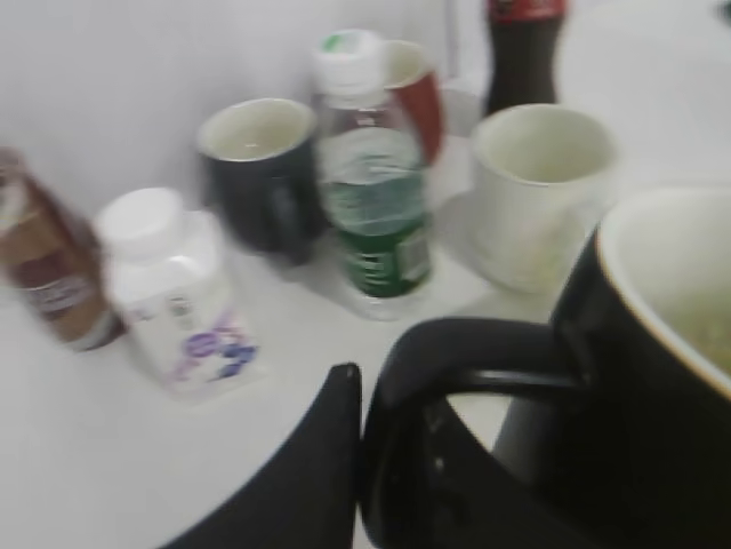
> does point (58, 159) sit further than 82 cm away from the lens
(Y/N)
N
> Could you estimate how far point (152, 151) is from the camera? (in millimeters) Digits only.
421
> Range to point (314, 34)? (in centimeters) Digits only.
45.0
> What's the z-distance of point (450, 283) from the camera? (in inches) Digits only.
14.7
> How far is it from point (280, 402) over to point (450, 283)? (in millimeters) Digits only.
134
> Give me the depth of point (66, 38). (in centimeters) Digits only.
34.9
